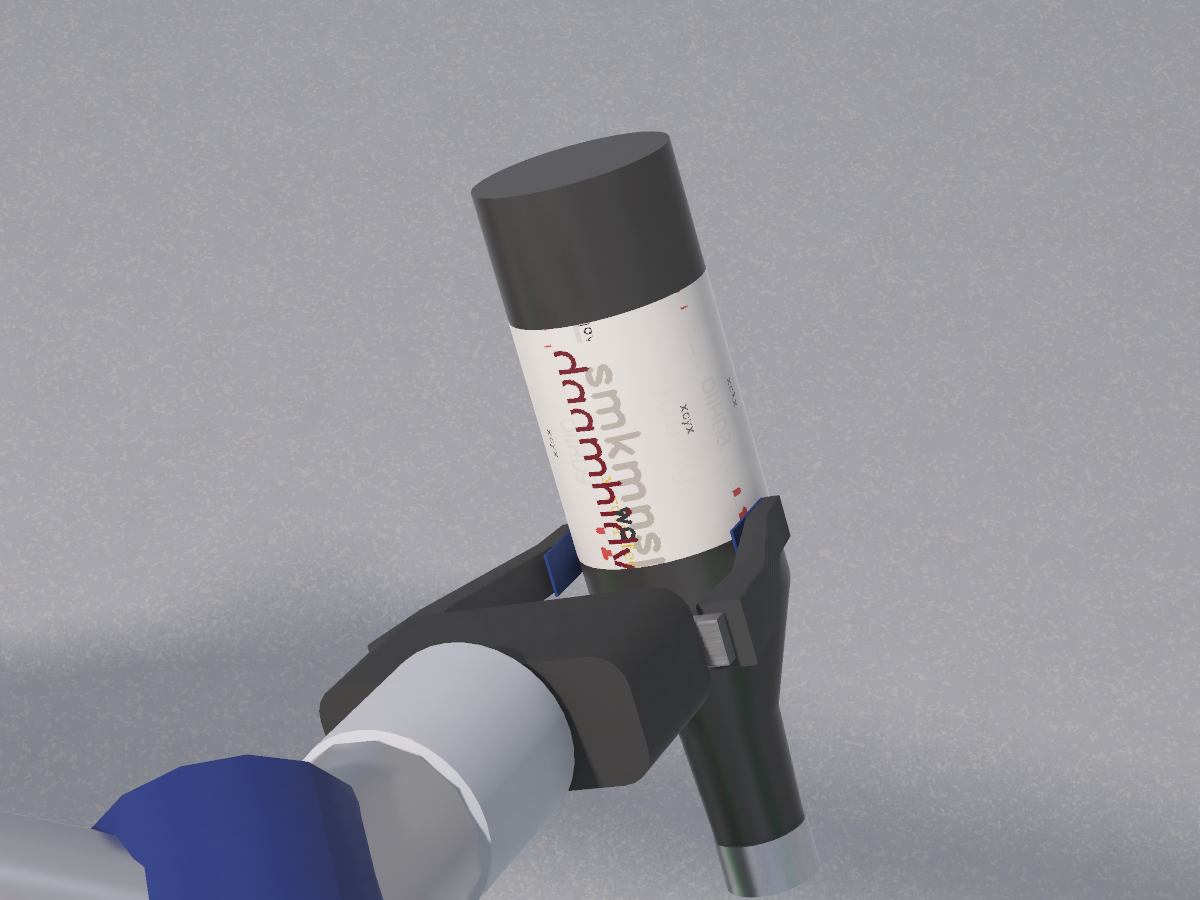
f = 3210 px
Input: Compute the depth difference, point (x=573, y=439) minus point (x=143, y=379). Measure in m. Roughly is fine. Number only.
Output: -1.7
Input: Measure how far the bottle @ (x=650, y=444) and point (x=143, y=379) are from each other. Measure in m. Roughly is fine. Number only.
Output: 1.7
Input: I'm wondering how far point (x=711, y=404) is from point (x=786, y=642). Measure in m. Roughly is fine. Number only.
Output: 1.5
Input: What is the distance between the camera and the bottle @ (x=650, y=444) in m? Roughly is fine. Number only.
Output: 0.9
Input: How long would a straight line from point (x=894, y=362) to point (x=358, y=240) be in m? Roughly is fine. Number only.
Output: 0.5
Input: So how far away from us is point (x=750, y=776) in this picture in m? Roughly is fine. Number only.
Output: 1.0
